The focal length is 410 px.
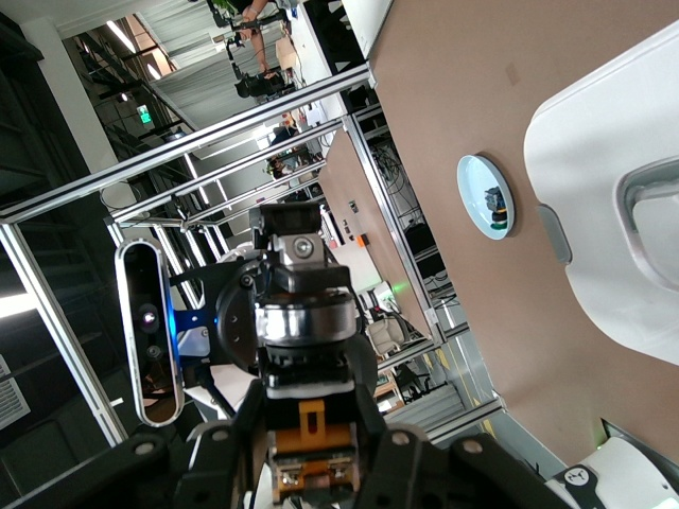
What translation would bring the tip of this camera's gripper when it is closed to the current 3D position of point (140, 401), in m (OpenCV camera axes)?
(-0.117, 0.032, 0.094)

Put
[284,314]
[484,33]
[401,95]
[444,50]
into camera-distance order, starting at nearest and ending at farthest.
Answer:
[284,314]
[484,33]
[444,50]
[401,95]

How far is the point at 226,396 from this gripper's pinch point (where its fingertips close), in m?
0.13

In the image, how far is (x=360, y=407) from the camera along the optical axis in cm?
13.6

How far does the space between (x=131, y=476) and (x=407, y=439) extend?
0.07 m

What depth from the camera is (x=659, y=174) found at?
26.1 centimetres

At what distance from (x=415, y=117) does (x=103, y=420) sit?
4.241 ft

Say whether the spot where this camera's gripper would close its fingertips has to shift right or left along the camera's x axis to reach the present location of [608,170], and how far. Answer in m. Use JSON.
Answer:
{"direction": "right", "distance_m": 0.207}

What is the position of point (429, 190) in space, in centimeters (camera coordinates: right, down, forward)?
(24.8, -18.8, 117.0)

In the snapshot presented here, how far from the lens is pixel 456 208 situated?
40.80 inches

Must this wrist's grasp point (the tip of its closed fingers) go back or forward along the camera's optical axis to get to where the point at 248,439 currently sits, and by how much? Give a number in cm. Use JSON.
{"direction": "back", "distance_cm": 4.1}

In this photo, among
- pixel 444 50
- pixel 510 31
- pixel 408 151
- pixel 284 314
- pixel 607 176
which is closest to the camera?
pixel 284 314

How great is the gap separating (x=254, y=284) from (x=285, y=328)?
10.4cm

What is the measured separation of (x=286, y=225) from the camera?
165 mm

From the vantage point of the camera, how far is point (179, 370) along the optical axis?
0.27 m

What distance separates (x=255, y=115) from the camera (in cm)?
122.1

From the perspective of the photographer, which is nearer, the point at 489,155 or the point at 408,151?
the point at 489,155

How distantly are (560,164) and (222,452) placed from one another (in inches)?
13.65

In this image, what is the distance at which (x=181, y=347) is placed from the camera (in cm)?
27.7

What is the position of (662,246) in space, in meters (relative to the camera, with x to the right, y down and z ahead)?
(0.223, -0.007, 0.282)

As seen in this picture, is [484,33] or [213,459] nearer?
[213,459]

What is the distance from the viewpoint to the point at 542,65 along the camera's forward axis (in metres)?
0.54

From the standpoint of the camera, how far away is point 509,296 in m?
0.94

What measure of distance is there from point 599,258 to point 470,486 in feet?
1.04

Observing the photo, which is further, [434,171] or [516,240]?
[434,171]

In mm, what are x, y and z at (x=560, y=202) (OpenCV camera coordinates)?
(196, -49, 365)

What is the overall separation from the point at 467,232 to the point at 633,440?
1.756 feet
